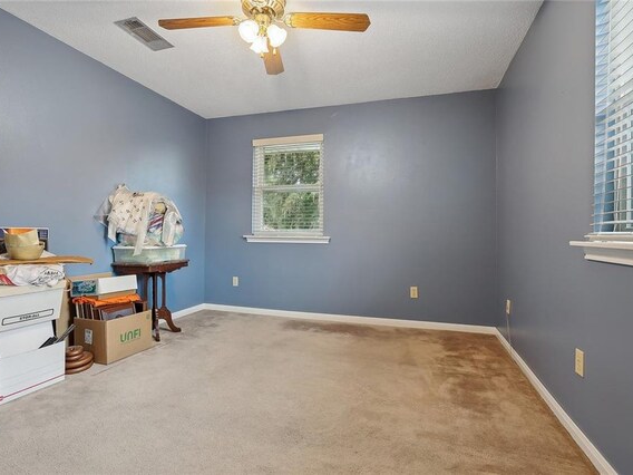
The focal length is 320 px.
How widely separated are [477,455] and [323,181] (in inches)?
112

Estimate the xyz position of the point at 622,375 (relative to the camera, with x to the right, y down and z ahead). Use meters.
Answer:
(1.14, 0.51, 1.25)

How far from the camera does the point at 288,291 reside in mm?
3833

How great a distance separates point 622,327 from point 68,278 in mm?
3250

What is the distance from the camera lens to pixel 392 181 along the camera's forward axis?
11.6ft

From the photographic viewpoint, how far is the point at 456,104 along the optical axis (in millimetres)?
3349

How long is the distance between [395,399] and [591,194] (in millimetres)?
1428

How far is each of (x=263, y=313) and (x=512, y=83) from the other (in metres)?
3.34

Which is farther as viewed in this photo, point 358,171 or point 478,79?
point 358,171

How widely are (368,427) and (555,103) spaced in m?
2.01

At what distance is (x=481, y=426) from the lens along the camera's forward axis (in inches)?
65.0

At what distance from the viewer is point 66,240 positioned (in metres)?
2.46

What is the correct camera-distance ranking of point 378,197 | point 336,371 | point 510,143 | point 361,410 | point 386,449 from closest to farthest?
point 386,449
point 361,410
point 336,371
point 510,143
point 378,197

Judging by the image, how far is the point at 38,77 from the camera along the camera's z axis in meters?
2.25

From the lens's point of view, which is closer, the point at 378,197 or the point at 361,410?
the point at 361,410

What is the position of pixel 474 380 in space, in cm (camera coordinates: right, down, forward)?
(103, 94, 218)

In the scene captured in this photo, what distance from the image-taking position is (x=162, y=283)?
3.07 metres

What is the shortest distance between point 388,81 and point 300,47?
1.01m

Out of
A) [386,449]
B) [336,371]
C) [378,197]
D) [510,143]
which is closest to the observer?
[386,449]

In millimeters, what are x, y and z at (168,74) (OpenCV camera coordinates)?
(-1354, -1493, 2915)

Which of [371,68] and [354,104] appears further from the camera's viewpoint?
[354,104]

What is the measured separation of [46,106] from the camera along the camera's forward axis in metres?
2.30

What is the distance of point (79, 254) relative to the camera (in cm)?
257
